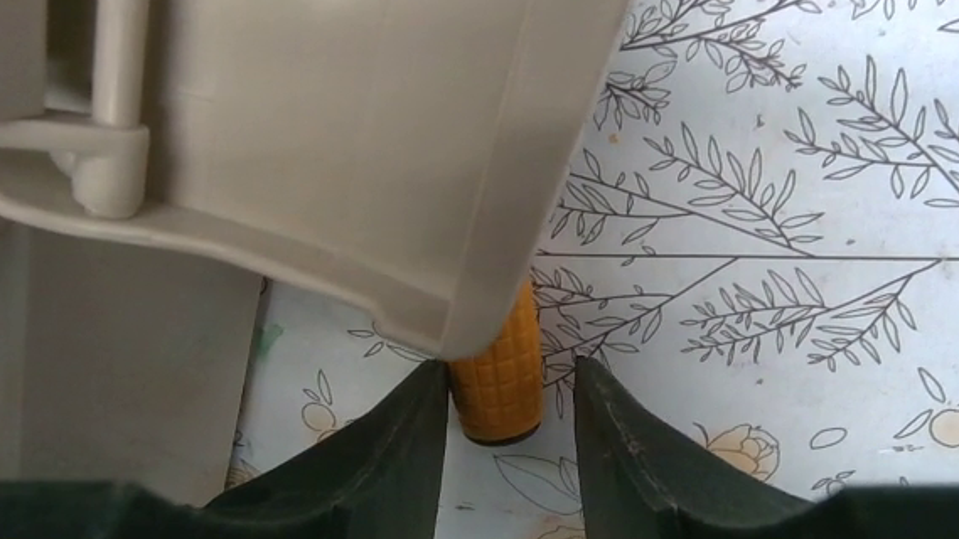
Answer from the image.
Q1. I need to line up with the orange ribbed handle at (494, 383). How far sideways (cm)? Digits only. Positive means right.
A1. -0.3

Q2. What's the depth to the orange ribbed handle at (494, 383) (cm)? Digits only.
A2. 14.2

